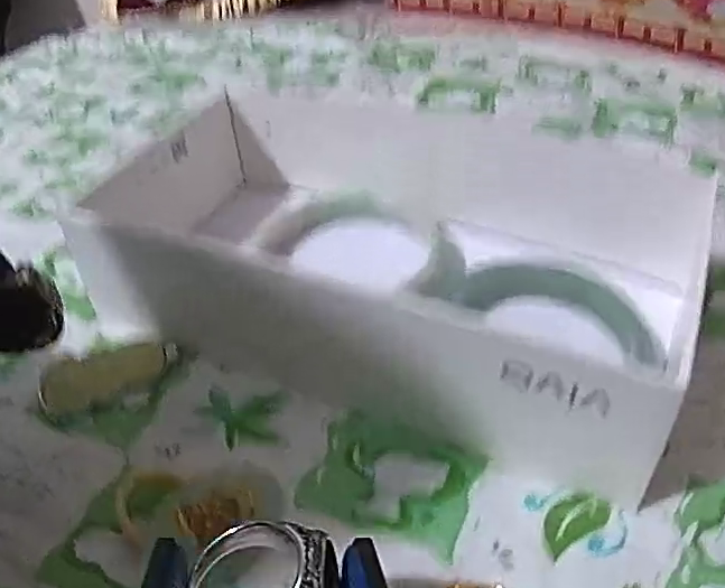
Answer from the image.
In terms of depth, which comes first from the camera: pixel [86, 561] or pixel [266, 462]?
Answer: Pixel [86, 561], I think.
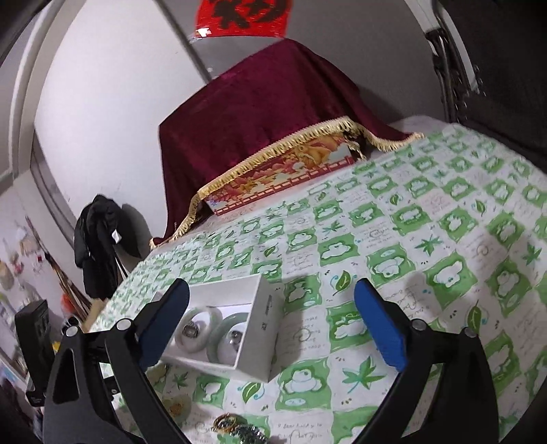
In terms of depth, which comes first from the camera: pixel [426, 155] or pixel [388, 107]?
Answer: Pixel [426, 155], I think.
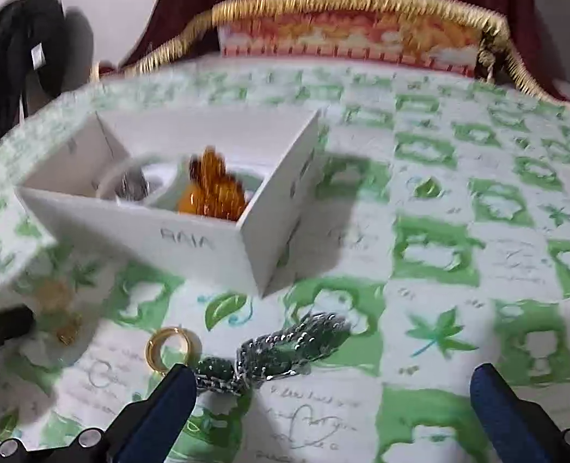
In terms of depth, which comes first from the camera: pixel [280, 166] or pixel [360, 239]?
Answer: Pixel [280, 166], I think.
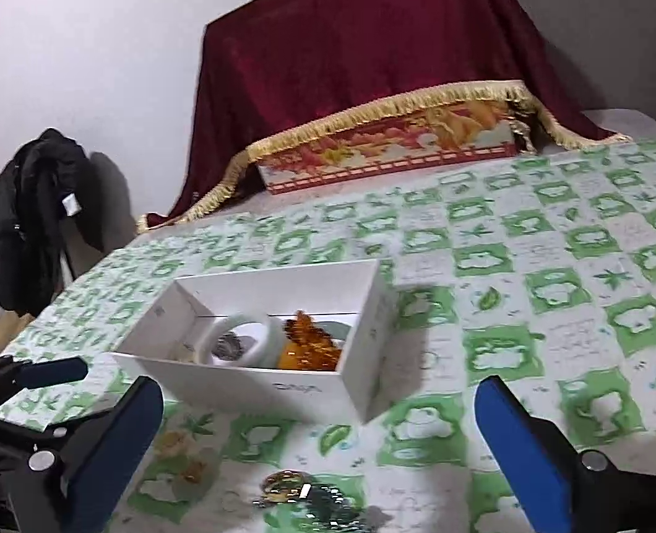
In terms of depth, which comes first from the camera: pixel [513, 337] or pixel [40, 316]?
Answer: Pixel [513, 337], I think.
